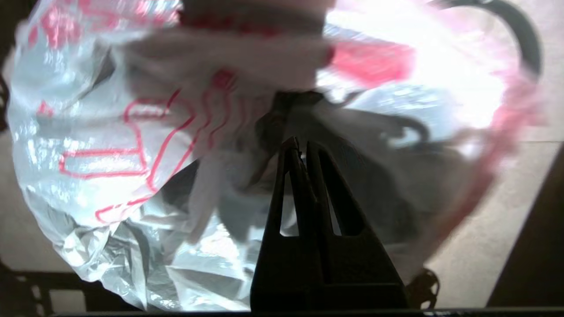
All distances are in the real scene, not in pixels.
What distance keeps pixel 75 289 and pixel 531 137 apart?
80.4 cm

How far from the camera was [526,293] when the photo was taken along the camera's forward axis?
604mm

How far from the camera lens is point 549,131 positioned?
444 millimetres

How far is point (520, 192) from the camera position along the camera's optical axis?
1.620 ft

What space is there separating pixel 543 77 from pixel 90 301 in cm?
81.3

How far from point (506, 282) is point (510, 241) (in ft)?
0.38

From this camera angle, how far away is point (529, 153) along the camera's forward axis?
1.508 ft

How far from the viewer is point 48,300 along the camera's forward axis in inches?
19.84

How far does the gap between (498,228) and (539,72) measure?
0.934 feet

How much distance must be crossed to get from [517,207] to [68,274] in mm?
803

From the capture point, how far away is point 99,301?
503 millimetres

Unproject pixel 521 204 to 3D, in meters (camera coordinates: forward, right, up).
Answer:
(0.504, 0.427, -0.079)

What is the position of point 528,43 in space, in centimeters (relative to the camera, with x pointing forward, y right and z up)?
(38.4, 33.3, 15.8)

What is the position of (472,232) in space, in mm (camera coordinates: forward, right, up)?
(531, 356, -136)

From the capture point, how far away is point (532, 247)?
21.62 inches

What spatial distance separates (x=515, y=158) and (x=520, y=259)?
0.797ft

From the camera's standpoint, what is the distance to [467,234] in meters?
0.53

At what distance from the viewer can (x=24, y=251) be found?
488 mm
